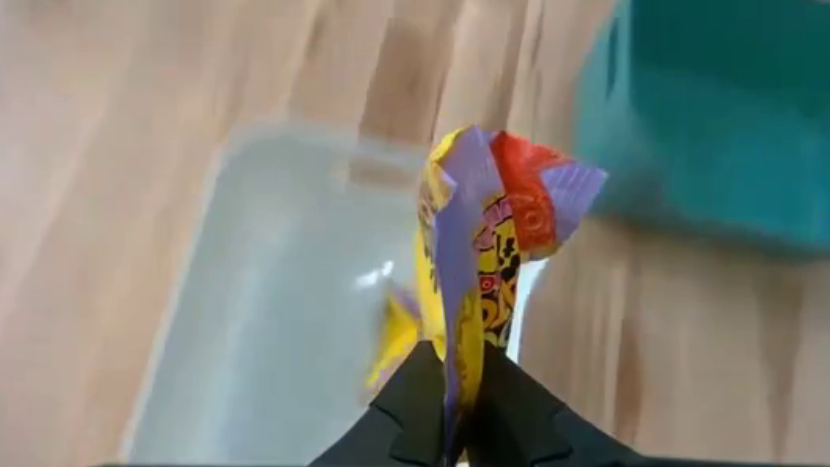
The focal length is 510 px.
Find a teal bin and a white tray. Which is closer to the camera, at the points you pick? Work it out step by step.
Teal bin: pixel (750, 118), depth ≈ 35.4 cm
White tray: pixel (264, 324), depth ≈ 25.7 cm
Depths: 25.7 < 35.4
Answer: white tray
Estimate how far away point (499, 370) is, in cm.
8.9
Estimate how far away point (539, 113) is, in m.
0.325
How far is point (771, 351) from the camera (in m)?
0.311
